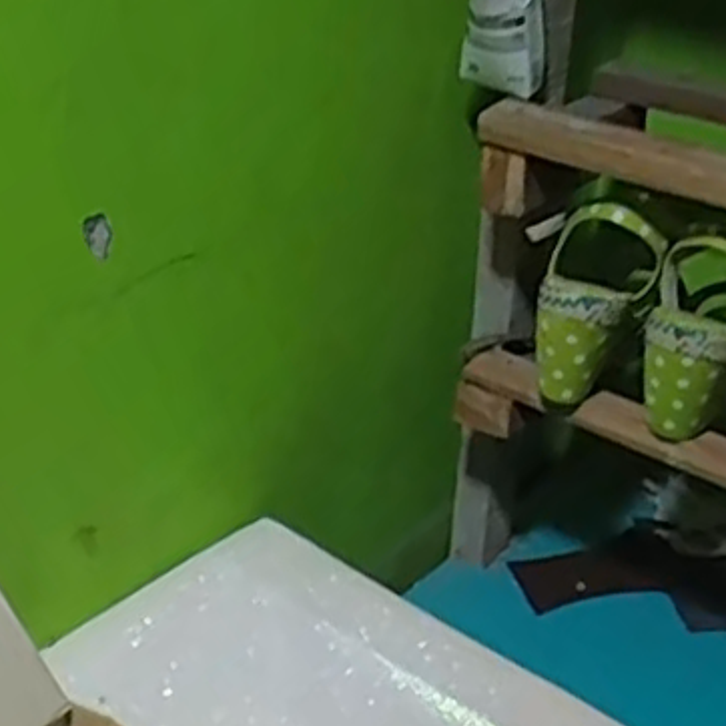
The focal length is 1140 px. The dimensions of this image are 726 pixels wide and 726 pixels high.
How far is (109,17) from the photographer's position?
0.624 m

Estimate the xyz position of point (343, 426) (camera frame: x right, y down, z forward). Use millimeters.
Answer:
(-15, 50, 904)

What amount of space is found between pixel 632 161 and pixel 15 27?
0.380 meters

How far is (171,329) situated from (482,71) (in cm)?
29.5

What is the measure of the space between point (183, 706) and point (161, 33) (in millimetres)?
400

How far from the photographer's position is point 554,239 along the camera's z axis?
2.828 ft

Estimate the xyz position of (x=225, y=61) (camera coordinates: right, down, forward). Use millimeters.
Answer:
(-83, -182, 696)

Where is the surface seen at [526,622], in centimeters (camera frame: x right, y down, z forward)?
(14.4, 22.9, 100.4)

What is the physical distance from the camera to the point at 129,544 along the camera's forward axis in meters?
0.764

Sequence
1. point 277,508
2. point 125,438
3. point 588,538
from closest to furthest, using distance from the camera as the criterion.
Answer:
1. point 125,438
2. point 277,508
3. point 588,538

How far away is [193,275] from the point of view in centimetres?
72.3

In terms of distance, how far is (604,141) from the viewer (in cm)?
74.6

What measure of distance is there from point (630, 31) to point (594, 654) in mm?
561

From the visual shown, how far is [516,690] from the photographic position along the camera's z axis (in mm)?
701

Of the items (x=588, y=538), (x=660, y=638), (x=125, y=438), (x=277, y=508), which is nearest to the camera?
(x=125, y=438)

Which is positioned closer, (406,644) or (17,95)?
(17,95)

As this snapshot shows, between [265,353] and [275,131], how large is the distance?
15.7cm

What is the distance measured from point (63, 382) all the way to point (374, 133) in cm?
28.6

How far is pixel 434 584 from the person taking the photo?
3.421ft

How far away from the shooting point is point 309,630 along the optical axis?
2.468 feet

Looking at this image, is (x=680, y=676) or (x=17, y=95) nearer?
(x=17, y=95)

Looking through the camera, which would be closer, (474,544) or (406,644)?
(406,644)

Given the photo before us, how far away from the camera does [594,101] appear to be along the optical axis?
2.987 feet
